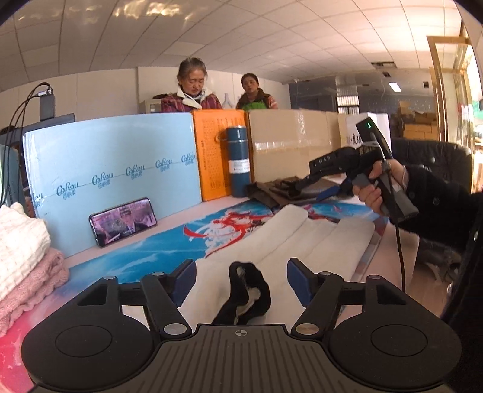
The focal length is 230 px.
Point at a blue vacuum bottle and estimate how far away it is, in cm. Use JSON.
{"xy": [237, 138], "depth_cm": 67.3}
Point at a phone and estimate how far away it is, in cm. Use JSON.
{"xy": [114, 224], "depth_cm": 45.6}
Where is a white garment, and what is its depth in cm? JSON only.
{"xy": [327, 246], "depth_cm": 33.3}
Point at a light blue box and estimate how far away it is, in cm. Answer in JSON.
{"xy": [84, 168], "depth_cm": 39.9}
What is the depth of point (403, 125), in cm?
395.5
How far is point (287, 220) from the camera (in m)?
0.433
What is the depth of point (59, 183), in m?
0.355
